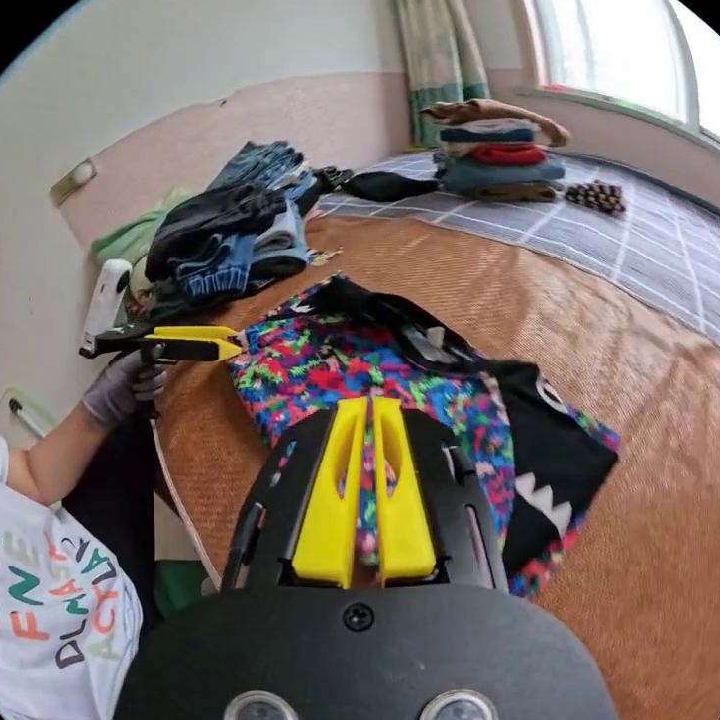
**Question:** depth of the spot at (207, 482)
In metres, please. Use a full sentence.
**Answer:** The distance between the lens and the spot at (207, 482) is 0.282 metres.

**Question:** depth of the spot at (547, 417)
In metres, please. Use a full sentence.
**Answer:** The distance between the lens and the spot at (547, 417) is 0.242 metres.

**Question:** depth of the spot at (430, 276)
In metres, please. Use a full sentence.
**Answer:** The distance between the lens and the spot at (430, 276) is 0.464 metres.

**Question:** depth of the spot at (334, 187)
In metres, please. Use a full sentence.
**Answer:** The distance between the lens and the spot at (334, 187) is 1.018 metres.

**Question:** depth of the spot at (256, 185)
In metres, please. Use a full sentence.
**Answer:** The distance between the lens and the spot at (256, 185) is 0.560 metres.

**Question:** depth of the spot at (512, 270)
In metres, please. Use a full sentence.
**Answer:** The distance between the lens and the spot at (512, 270) is 0.436 metres.

